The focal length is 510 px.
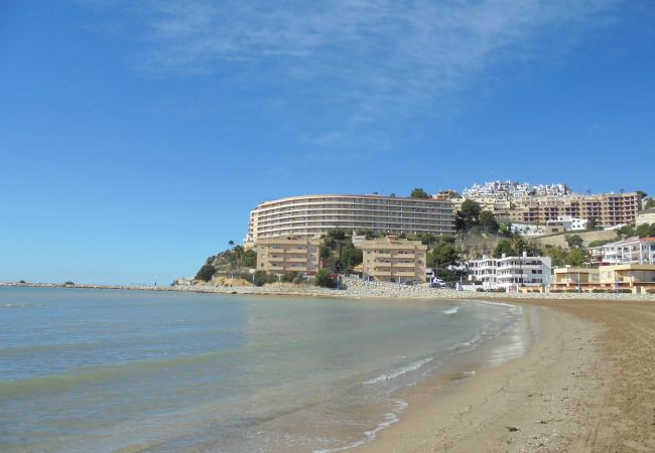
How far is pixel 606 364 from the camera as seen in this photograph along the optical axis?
496 inches

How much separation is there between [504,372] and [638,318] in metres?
20.8

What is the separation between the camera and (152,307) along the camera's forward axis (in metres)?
54.5

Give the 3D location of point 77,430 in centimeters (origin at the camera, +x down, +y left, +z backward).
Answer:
(344, 422, -855)

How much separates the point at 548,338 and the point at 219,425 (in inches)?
637

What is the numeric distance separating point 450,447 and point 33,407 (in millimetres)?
8323

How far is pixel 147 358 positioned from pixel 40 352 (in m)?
4.59

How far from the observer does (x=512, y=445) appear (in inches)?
257

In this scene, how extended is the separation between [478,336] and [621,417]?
16.6 meters

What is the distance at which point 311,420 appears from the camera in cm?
888

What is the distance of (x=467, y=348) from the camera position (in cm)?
1909

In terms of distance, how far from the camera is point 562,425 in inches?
287

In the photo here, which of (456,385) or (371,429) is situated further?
(456,385)

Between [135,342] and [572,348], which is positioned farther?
[135,342]

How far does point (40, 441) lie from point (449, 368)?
10.2 meters

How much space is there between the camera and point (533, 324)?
28.7 m

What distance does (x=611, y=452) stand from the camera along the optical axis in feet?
19.5

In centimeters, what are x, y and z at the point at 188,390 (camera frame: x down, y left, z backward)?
(382, 323, -1183)

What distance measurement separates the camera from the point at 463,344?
20.4 m

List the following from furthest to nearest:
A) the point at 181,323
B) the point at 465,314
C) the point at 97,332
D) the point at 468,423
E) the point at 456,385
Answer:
the point at 465,314 > the point at 181,323 > the point at 97,332 > the point at 456,385 > the point at 468,423

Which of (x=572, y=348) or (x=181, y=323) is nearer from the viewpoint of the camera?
(x=572, y=348)

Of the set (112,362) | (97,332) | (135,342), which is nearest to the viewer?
(112,362)

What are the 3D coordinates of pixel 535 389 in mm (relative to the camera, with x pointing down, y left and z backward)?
(3301, -4221, -10281)
